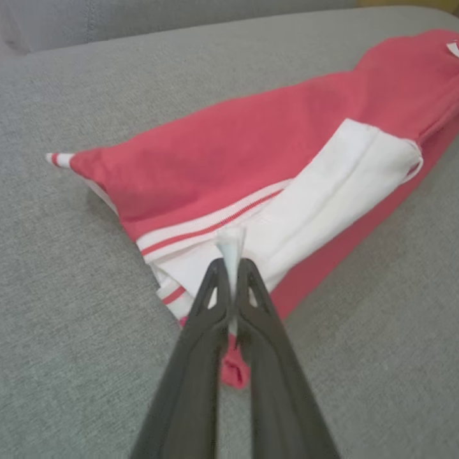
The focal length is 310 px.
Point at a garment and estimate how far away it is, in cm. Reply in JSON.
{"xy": [331, 166], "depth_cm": 13.9}
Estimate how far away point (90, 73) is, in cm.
24.1
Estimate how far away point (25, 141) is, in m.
0.196
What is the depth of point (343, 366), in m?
0.176
